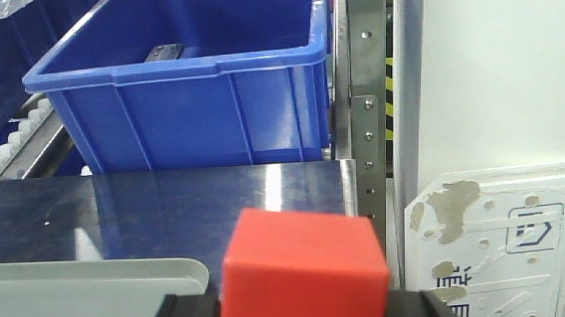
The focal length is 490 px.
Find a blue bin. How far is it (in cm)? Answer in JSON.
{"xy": [243, 97], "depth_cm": 56.6}
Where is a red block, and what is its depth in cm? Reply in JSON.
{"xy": [304, 289], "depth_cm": 9.7}
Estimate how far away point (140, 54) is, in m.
0.842
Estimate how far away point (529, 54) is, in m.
0.735
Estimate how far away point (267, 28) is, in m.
0.948
